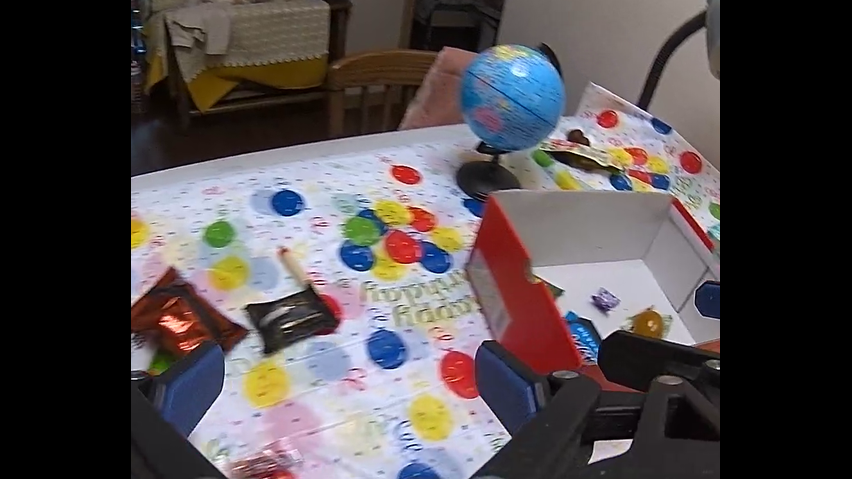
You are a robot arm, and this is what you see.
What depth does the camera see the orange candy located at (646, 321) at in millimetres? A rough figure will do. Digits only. 501
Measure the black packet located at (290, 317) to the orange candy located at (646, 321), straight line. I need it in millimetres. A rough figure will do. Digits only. 384
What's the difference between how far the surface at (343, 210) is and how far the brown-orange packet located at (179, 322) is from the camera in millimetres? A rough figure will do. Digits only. 228
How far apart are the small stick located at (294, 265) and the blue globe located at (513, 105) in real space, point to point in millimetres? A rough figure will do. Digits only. 312
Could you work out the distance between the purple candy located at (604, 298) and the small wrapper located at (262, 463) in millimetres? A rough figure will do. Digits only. 417
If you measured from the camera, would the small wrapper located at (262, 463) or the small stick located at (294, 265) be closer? small wrapper
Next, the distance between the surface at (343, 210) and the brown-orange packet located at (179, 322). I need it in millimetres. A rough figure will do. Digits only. 271
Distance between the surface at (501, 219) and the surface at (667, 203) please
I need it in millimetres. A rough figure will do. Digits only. 271
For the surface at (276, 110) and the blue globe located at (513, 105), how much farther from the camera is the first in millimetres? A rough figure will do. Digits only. 1626
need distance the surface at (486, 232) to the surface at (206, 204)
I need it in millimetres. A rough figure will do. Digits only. 335
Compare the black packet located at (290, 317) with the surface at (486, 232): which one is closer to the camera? black packet located at (290, 317)
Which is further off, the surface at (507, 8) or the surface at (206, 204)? surface at (507, 8)
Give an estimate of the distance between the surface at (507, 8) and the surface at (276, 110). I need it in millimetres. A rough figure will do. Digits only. 1313
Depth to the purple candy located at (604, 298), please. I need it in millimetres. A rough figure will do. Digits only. 548
